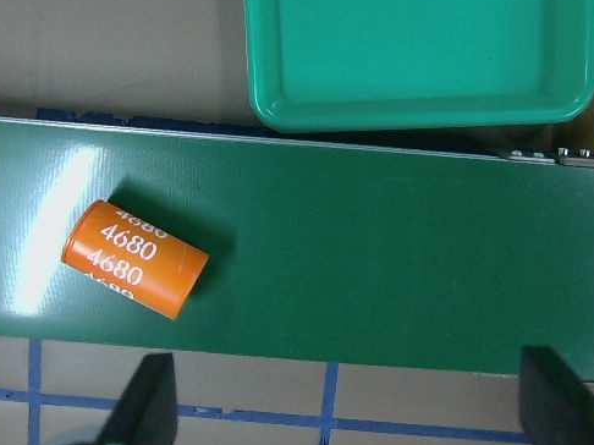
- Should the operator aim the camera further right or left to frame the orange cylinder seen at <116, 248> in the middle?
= left
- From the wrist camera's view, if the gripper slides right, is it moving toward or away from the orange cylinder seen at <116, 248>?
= away from
